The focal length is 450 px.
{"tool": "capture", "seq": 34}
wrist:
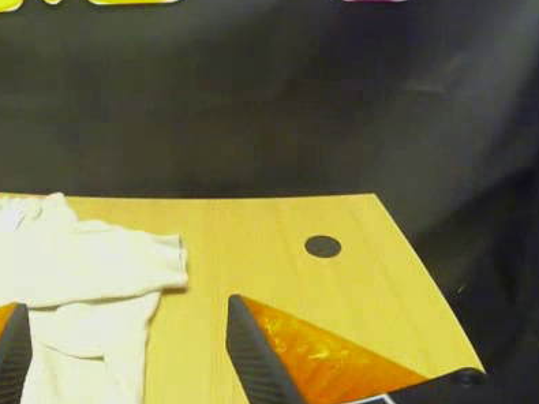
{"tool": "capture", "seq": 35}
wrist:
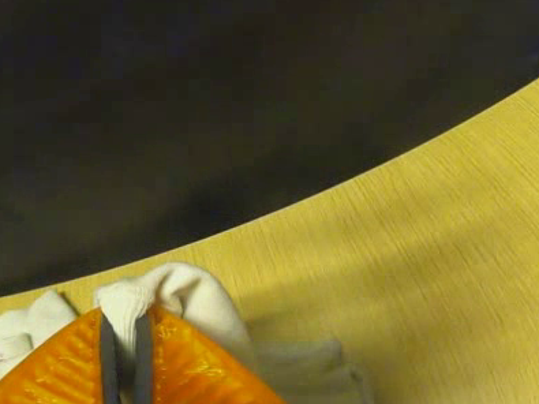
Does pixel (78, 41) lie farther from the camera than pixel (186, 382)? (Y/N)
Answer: Y
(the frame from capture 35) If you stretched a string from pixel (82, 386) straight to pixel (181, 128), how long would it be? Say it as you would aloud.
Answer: Eight inches
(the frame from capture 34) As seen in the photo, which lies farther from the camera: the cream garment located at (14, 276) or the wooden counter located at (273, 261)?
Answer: The wooden counter
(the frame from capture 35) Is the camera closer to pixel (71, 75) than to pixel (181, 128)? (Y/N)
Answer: Y
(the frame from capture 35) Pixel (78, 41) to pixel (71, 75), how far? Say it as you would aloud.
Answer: One inch
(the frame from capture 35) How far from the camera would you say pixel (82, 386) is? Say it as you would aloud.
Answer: Four inches
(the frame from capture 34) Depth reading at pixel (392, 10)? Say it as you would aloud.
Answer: Twenty-five inches
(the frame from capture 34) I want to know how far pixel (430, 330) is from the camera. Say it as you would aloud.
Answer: Twenty inches
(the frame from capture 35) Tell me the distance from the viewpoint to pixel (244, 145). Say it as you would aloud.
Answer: Twelve inches
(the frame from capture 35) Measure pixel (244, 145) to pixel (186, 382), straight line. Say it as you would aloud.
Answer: Eight inches
